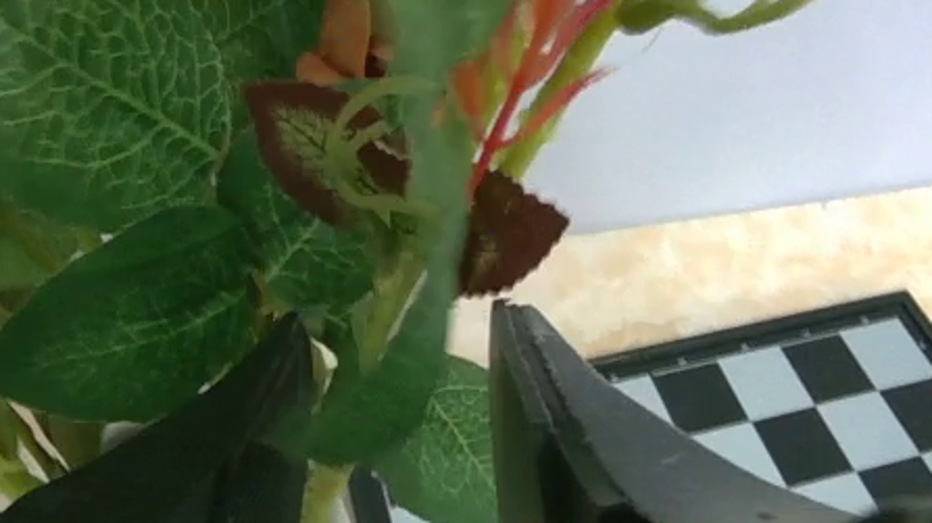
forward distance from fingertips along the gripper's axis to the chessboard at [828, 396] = 13.5 cm
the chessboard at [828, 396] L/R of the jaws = right
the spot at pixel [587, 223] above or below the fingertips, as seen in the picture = above
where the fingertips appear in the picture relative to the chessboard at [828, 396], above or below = above
